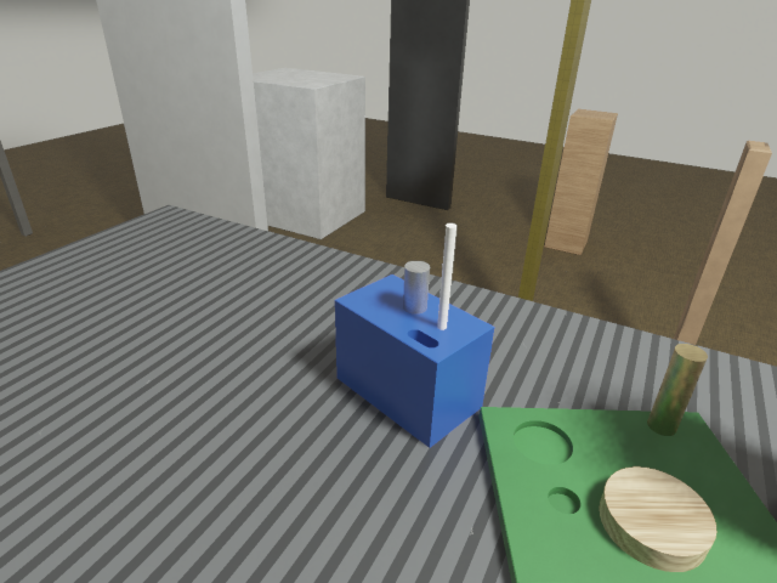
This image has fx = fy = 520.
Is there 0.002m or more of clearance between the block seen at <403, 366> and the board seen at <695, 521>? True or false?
true
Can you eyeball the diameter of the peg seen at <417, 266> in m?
0.016
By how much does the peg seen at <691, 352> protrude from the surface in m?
0.060
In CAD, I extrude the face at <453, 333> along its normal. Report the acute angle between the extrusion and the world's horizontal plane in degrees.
89
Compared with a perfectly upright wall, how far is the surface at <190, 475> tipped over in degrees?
90
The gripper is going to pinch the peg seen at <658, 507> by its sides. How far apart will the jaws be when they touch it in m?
0.053
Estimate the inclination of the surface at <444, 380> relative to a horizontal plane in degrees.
90
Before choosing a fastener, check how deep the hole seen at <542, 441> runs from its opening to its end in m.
0.005
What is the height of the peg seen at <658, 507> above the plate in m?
0.013
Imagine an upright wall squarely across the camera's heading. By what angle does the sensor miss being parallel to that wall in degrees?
30
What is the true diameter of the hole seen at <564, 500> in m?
0.018
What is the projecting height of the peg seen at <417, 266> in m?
0.031
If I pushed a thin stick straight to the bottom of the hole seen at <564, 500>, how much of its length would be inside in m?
0.006
